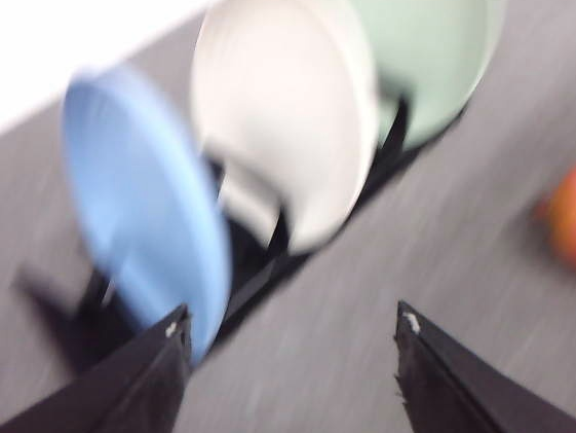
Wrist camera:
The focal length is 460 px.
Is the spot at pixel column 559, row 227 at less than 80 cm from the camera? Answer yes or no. Yes
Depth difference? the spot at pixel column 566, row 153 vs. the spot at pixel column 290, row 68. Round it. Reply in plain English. Estimated 7 cm.
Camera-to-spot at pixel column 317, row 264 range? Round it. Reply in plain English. I'd estimate 41 cm.
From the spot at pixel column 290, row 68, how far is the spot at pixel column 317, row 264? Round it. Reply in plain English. It comes to 17 cm.
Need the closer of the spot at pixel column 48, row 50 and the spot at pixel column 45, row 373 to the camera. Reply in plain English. Closer: the spot at pixel column 45, row 373
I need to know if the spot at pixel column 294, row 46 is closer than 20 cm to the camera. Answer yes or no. No
